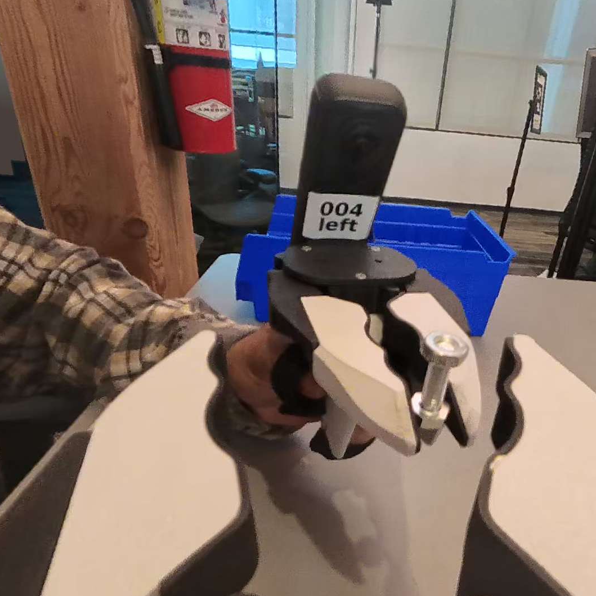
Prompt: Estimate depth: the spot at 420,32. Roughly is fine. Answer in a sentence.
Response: The depth at the spot at 420,32 is 4.8 metres.

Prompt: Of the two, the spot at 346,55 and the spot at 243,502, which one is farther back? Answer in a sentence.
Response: Of the pair the spot at 346,55 and the spot at 243,502, the one farther out is the spot at 346,55.

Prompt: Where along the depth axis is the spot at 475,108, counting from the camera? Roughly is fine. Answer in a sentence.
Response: Seen from the camera, the spot at 475,108 lies at a depth of 4.9 metres.

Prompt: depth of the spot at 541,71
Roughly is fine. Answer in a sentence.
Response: The z-distance from the camera to the spot at 541,71 is 2.5 metres.

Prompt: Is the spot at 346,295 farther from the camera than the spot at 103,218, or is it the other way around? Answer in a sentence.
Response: Of the spot at 346,295 and the spot at 103,218, the more remote from the camera is the spot at 103,218.

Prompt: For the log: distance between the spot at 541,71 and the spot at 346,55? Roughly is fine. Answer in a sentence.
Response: The real-world distance between the spot at 541,71 and the spot at 346,55 is approximately 2.5 metres.

